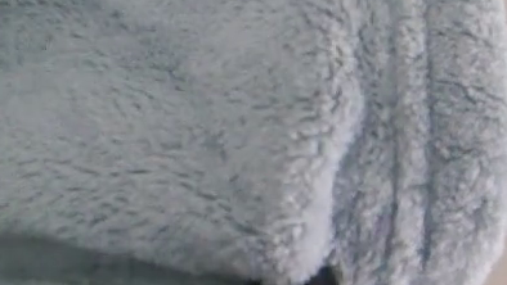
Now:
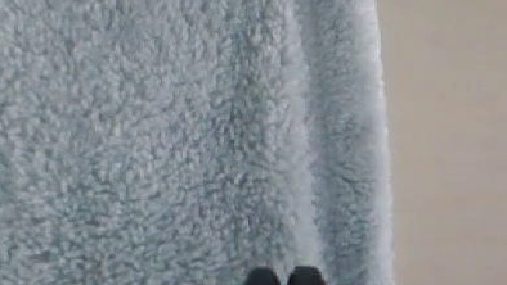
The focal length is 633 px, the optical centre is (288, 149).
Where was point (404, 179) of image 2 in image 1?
out of view
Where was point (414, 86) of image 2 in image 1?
out of view
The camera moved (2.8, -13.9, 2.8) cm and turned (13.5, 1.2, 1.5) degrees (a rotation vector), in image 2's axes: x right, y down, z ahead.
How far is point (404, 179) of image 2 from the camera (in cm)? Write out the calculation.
Same point in image 1: out of view, so can't triangulate
Depth by eye ≈ 16.6 cm
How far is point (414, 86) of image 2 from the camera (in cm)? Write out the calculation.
Same point in image 1: out of view, so can't triangulate
Depth by eye ≈ 16.7 cm
